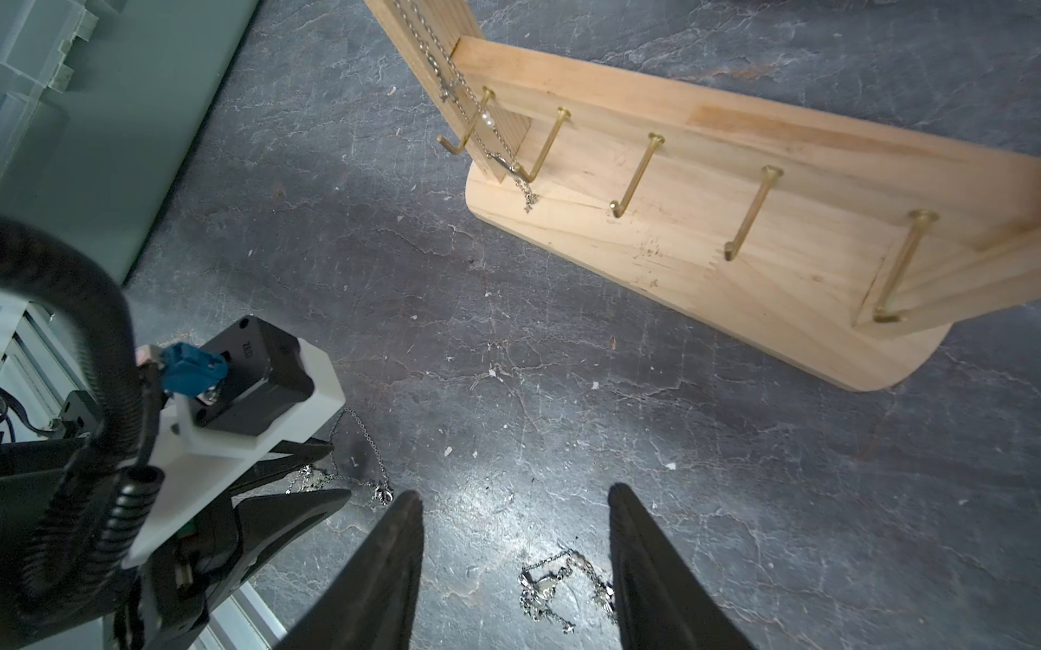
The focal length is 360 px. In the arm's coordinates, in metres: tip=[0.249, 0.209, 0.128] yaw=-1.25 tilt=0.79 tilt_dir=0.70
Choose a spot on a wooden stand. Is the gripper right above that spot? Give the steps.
Wooden stand: pixel (865, 292)
Going straight down, the gripper lands at: (588, 466)
Error right in the picture: about 0.133 m
Error up in the picture: about 0.079 m
Picture right, in the arm's axes = (cos(yaw), sin(yaw)) = (cos(-1.25), sin(-1.25)) = (0.315, -0.949)
Picture up, in the arm's axes = (-sin(yaw), cos(yaw)) = (0.949, 0.315)
Move = error right * picture right + error up * picture up = 0.133 * (0.315, -0.949) + 0.079 * (0.949, 0.315) = (0.117, -0.101) m
Goal = tip + move = (0.249, 0.209) + (0.117, -0.101) = (0.366, 0.108) m
Distance to move = sqrt(0.117^2 + (-0.101)^2) = 0.155 m
Lined up (within 0.02 m)? 0.155 >= 0.02, so no
